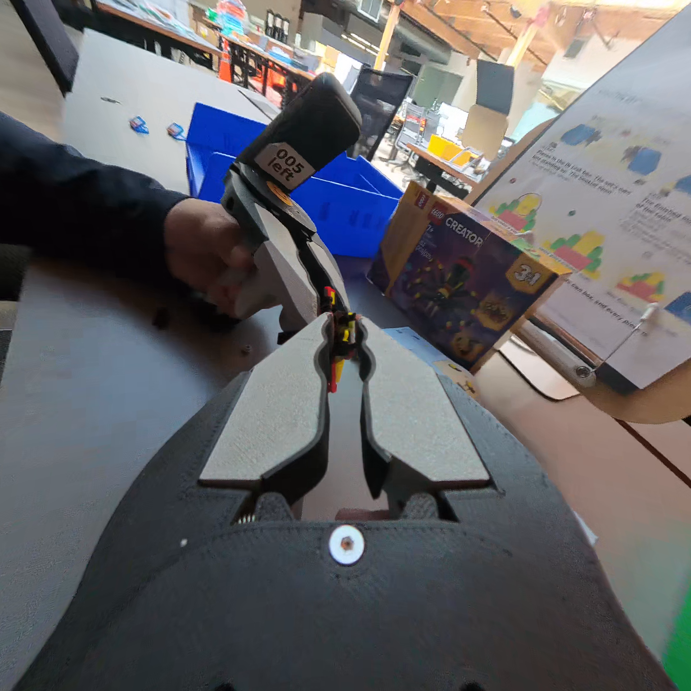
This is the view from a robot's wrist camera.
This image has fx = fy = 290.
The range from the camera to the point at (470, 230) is 303mm.
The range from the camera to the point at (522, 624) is 41mm.
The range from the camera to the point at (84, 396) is 186mm.
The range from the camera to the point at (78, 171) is 230mm.
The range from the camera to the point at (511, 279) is 284mm.
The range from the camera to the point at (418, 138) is 4432mm.
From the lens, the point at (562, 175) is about 350mm away.
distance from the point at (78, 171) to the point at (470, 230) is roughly 351mm
